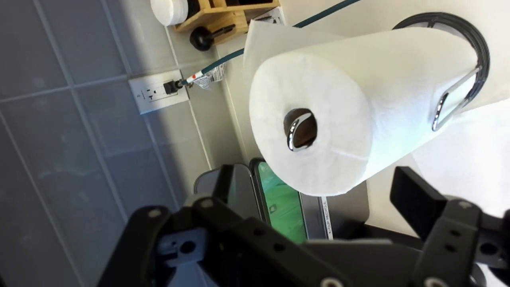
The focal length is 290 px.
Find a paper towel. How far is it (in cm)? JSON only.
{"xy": [369, 80], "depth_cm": 22.8}
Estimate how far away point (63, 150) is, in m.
0.50
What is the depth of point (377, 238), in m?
0.62
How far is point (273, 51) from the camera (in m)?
0.38
